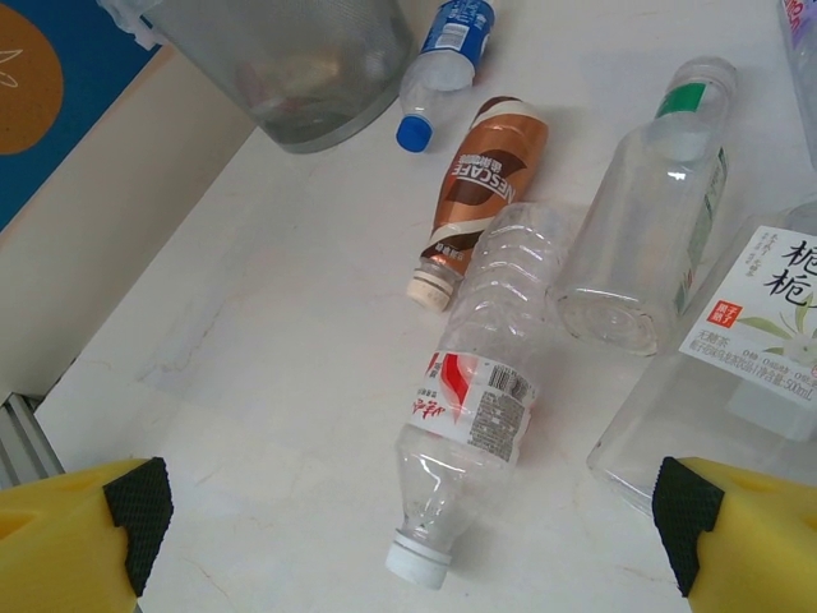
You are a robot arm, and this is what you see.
What does the white-capped bottle seen at (x=475, y=390) measure lengthwise? No need to be exact. Answer: About 225mm.
Locate a brown bottle with one point. Answer: (x=481, y=190)
